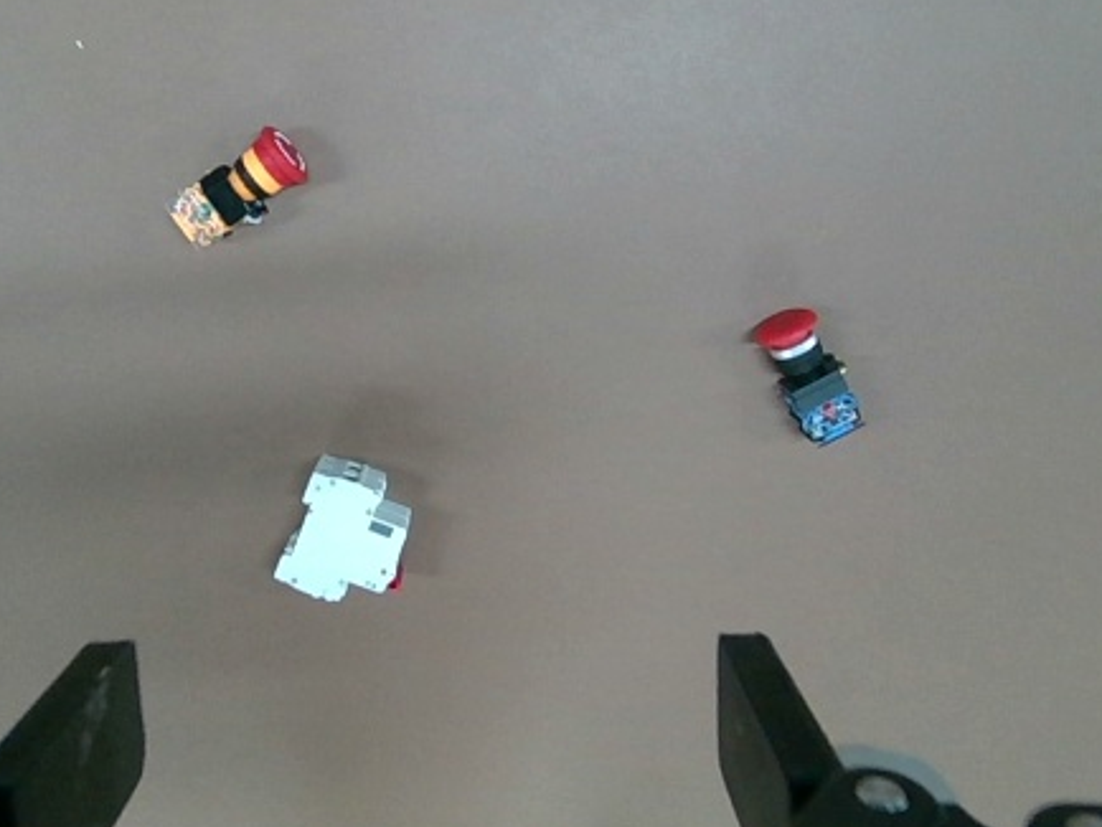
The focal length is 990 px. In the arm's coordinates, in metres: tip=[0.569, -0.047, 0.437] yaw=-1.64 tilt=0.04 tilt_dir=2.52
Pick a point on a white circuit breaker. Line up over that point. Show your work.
White circuit breaker: pixel (349, 541)
Going straight down, the gripper lands at: (483, 288)
Offset right in the image ≈ -0.082 m
Offset up in the image ≈ -0.146 m
Image right, in the arm's axes = (cos(yaw), sin(yaw)) = (cos(-1.64), sin(-1.64)) = (-0.069, -0.998)
Image up, in the arm's axes = (-sin(yaw), cos(yaw)) = (0.998, -0.069)
Move = offset right × image right + offset up × image up = -0.082 × (-0.069, -0.998) + (-0.146) × (0.998, -0.069) = (-0.140, 0.092) m
New position = tip + move = (0.569, -0.047) + (-0.140, 0.092) = (0.429, 0.045) m
Distance to move = √((-0.140)² + 0.092²) = 0.168 m
Already lined up (within 0.02 m)? 0.168 ≥ 0.02, so no
